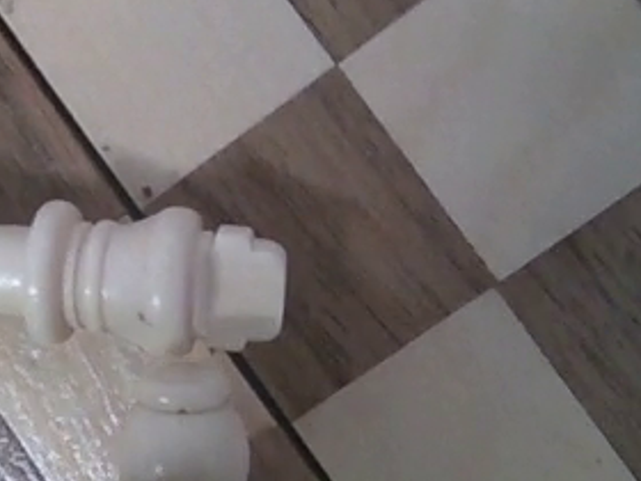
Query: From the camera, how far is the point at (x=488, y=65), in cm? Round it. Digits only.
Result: 10
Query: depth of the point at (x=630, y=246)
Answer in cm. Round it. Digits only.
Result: 11
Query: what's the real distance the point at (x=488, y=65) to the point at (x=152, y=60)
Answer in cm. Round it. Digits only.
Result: 4
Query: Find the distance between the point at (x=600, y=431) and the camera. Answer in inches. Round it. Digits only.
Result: 4
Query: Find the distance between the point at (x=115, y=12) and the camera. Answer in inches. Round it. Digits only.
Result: 4
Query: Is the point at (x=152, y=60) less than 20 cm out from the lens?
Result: yes
